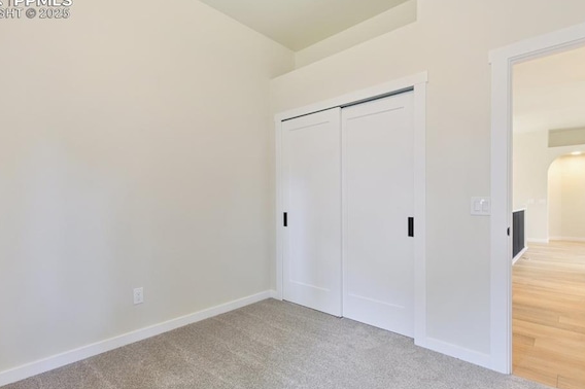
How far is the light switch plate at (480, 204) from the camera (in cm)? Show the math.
Endpoints: (470, 206), (490, 206)
Actual size ≈ 13.9 cm
Size in pixels = 490 - 470 = 20 px
Focal length ≈ 300 px
Distance from the camera = focal length * actual size / size in pixels = 300 * 13.9 / 20 = 208.5 cm
